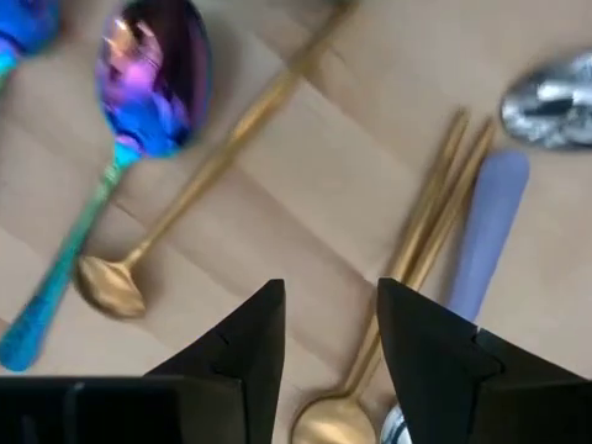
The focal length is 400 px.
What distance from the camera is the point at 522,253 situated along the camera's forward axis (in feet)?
0.515

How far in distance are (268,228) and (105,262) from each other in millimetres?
72

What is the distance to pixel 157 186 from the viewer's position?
0.168 m

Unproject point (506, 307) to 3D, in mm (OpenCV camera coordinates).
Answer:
(88, 36, 165)

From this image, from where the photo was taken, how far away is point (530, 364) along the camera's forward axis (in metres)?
0.062

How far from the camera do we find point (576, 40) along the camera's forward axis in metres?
0.133

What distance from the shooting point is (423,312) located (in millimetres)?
83

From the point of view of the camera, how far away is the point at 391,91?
0.478ft

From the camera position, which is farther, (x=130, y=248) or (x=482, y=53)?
(x=130, y=248)

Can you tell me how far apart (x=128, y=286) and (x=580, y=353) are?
19.4 cm

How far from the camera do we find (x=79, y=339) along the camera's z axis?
19.7cm

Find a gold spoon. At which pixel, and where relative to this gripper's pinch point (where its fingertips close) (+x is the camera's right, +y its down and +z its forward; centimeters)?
[216,167], offset (-4.3, -4.1, 5.3)

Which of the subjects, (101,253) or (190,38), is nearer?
(190,38)

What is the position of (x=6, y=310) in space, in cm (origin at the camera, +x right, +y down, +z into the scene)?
(-14.3, 4.4, 19.7)

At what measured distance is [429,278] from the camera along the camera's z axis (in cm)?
16.5

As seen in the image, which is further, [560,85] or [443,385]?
[560,85]

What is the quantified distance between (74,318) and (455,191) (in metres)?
0.184

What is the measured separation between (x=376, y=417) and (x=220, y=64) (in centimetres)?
16.7
